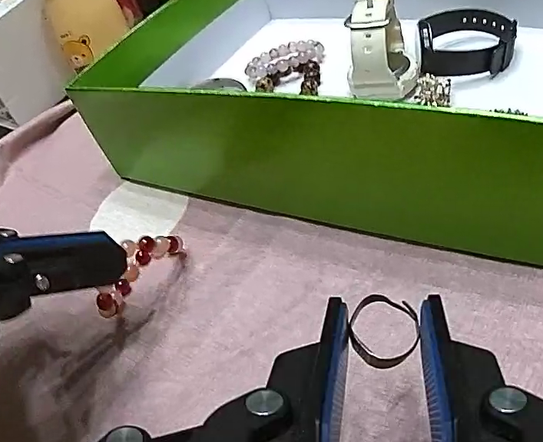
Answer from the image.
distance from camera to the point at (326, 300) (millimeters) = 196
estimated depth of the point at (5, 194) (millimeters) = 369
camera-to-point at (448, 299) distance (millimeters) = 176
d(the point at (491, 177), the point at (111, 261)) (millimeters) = 151
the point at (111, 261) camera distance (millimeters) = 190
